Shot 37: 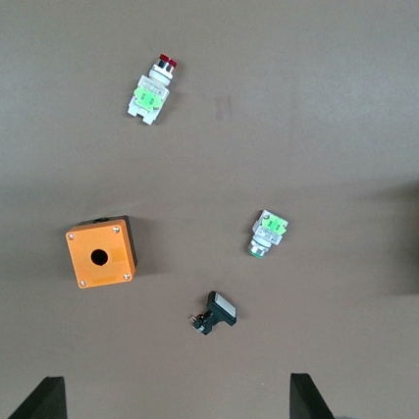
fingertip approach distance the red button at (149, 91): 32.9 cm
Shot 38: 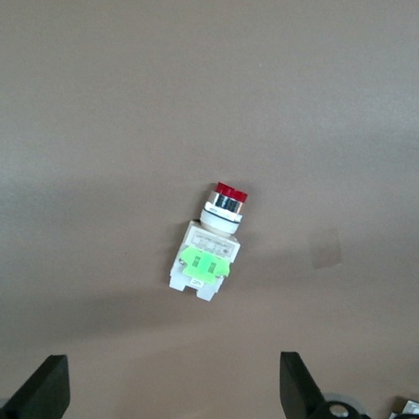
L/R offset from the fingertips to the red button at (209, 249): right by 1.7 cm
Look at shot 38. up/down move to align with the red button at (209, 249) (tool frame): up by 3.8 cm
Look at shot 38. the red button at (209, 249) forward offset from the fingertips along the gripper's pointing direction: 8.9 cm
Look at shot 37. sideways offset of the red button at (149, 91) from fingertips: left by 5.8 cm
